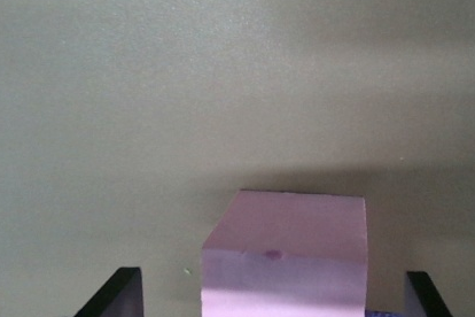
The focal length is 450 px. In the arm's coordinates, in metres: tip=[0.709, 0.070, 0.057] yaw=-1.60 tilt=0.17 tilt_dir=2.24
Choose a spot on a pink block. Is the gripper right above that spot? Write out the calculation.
Pink block: at (283, 303)
Where the gripper would land: (274, 292)
Gap right in the image ≈ 0.003 m
Gap up in the image ≈ -0.005 m
Image right, in the arm's axes = (cos(yaw), sin(yaw)) = (cos(-1.60), sin(-1.60)) = (-0.029, -1.000)
Image up, in the arm's axes = (-sin(yaw), cos(yaw)) = (1.000, -0.029)
Move = gap right × image right + gap up × image up = 0.003 × (-0.029, -1.000) + (-0.005) × (1.000, -0.029) = (-0.005, -0.003) m
New position = tip + move = (0.709, 0.070) + (-0.005, -0.003) = (0.704, 0.067) m
Distance to move = √((-0.005)² + (-0.003)²) = 0.006 m
Lined up (within 0.02 m)? 0.006 < 0.02, so yes
